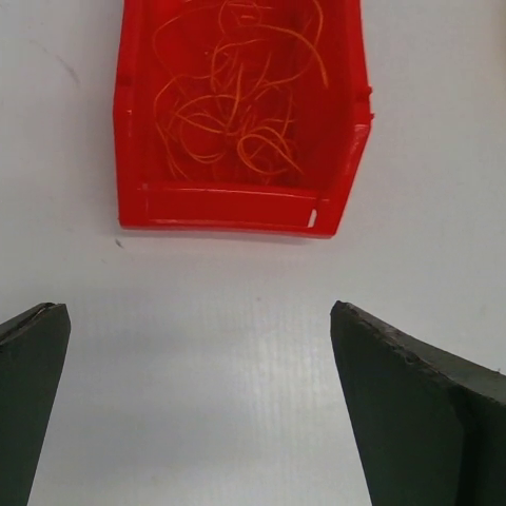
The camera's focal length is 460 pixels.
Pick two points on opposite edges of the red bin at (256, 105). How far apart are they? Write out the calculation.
Physical size ≈ 12.3 cm
Opposite edges: (114, 118), (371, 118)
Size in the image = 371 - 114 = 257 px
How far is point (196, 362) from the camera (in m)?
0.267
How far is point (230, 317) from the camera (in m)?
0.273
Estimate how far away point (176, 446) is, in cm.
25.7
